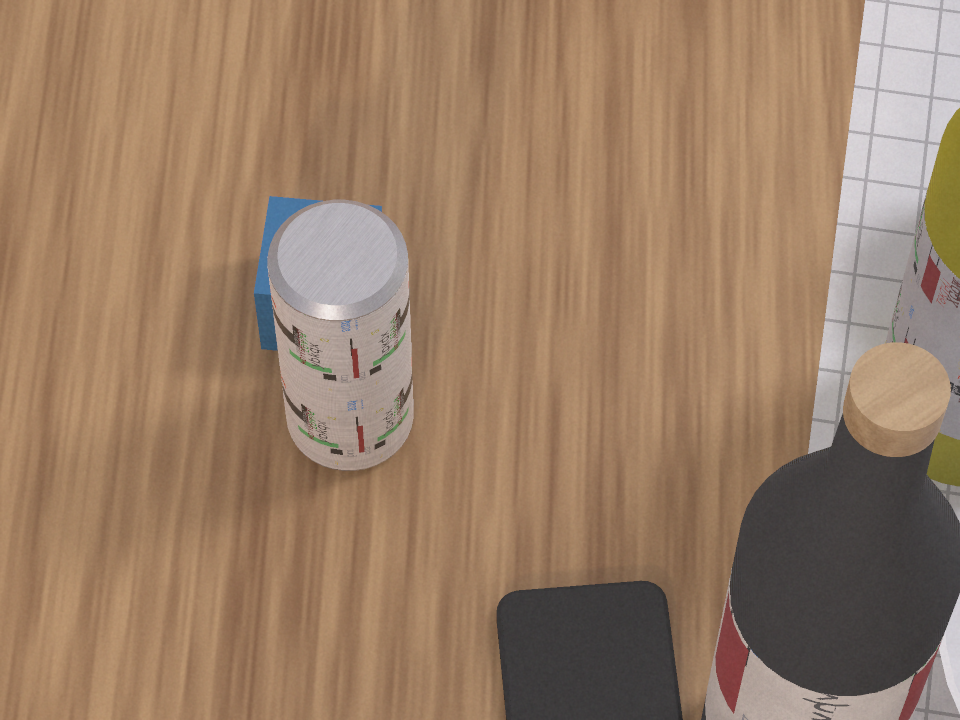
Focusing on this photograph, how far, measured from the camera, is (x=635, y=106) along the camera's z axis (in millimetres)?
1228

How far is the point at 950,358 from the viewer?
3.464 feet

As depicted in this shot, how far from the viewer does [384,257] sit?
40.69 inches

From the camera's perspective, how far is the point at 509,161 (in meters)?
1.214

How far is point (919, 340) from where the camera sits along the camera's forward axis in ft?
3.500

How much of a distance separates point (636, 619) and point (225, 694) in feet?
0.545

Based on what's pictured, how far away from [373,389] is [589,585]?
0.120 meters

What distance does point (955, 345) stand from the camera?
104.7cm

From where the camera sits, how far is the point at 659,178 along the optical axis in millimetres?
1210

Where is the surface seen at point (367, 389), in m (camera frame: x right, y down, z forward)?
(-0.044, 0.012, 1.077)

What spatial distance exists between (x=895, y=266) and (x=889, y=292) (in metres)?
0.013

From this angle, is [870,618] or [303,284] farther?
[303,284]

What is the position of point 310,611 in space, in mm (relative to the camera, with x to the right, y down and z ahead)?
(-68, 101, 1109)

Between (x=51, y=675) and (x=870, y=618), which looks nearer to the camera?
(x=870, y=618)

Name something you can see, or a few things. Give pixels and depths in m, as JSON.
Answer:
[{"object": "bottle", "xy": [845, 562], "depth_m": 0.877}]

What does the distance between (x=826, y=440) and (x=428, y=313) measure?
6.98 inches

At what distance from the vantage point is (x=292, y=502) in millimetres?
1133

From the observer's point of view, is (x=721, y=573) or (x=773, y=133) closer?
(x=721, y=573)
